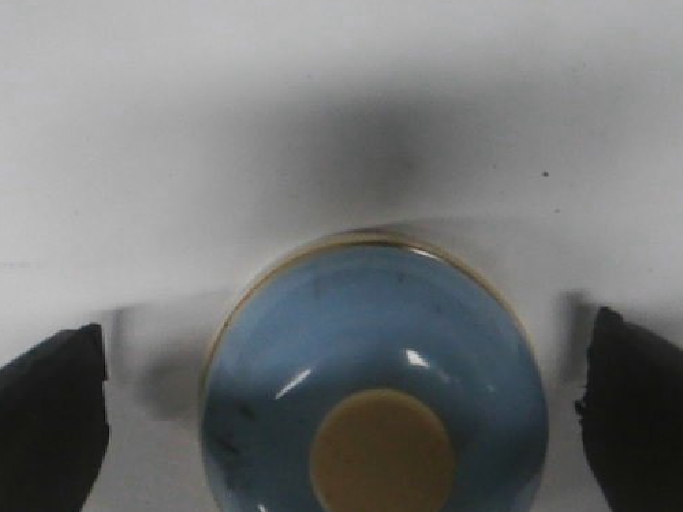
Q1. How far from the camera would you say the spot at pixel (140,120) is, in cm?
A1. 13.6 cm.

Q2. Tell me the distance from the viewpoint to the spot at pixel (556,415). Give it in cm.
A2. 13.8 cm.

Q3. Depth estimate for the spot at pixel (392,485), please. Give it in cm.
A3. 9.6 cm.

